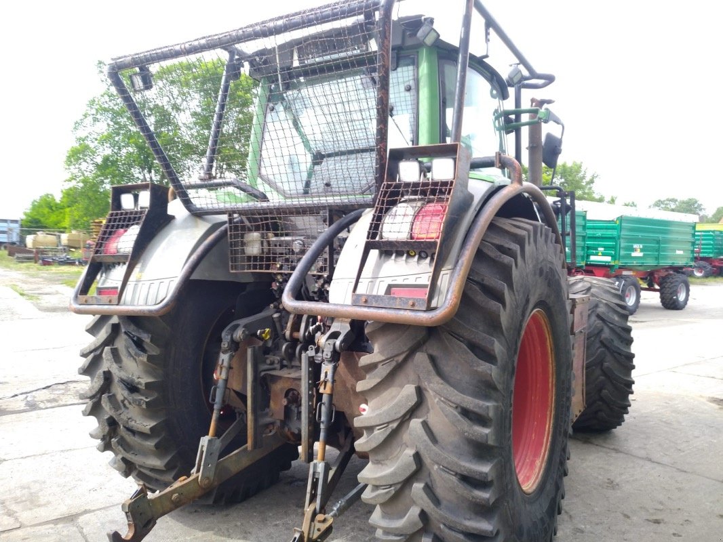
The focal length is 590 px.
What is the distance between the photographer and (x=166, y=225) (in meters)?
3.30

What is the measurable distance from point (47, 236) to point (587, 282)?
38.9 m

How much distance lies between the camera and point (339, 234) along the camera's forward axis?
2.94 metres

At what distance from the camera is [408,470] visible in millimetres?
2135

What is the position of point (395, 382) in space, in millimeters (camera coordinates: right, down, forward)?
(130, 422, 2232)

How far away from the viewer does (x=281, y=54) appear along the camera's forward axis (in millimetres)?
2855

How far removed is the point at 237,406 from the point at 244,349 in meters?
0.37

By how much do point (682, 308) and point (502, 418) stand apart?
54.4ft

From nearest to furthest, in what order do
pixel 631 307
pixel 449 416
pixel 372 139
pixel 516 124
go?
pixel 449 416 < pixel 372 139 < pixel 516 124 < pixel 631 307

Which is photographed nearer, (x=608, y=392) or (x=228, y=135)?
(x=228, y=135)

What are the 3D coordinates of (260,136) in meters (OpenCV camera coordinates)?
(-0.55, -0.73, 3.20)

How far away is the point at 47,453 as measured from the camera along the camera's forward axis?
4543 millimetres

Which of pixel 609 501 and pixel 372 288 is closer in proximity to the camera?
pixel 372 288

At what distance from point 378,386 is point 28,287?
2013 cm

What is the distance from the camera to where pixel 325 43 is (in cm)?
269

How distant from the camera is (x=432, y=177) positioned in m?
2.43

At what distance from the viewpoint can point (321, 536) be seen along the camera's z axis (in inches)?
93.4

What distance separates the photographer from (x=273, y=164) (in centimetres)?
323

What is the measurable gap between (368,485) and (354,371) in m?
0.65

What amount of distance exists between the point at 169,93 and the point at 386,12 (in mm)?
1417

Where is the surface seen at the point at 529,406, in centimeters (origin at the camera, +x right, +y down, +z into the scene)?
(90, 73, 314)

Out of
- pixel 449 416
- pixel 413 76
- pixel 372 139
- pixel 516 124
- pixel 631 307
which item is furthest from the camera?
pixel 631 307

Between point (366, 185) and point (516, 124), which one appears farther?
point (516, 124)
